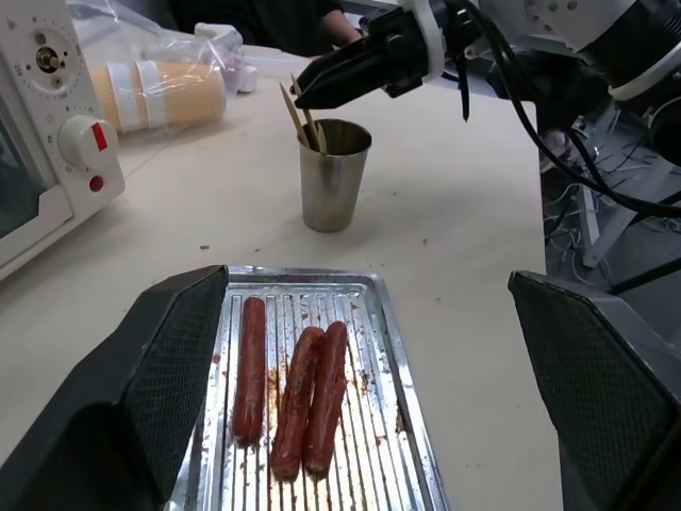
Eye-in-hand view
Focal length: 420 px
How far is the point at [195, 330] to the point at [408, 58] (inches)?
10.7in
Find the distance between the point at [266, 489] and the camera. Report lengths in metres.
0.213m
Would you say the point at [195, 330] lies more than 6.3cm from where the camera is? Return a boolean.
true
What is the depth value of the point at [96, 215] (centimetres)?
37.0cm
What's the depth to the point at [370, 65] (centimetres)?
29.2cm
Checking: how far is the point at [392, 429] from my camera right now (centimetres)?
24.0cm
